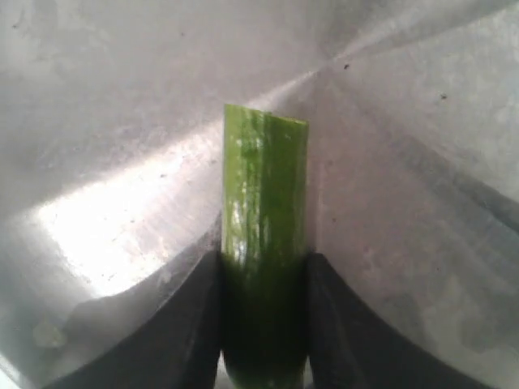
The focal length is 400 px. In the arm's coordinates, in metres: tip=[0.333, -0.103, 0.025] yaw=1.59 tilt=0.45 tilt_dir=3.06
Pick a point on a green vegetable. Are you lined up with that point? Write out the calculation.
Green vegetable: pixel (265, 186)
Spot straight below the gripper: (263, 282)
Error right in the picture ≈ -0.001 m
Error up in the picture ≈ 0.028 m
Picture right, in the arm's axes = (cos(yaw), sin(yaw)) = (cos(1.59), sin(1.59)) = (-0.019, 1.000)
Picture up, in the arm's axes = (-sin(yaw), cos(yaw)) = (-1.000, -0.019)
Move = error right · picture right + error up · picture up = -0.001 · (-0.019, 1.000) + 0.028 · (-1.000, -0.019) = (-0.028, -0.002) m
Goal = tip + move = (0.333, -0.103) + (-0.028, -0.002) = (0.305, -0.105) m
Length of the move = √((-0.028)² + (-0.002)²) = 0.028 m
Lined up (within 0.02 m)? 0.028 ≥ 0.02, so no
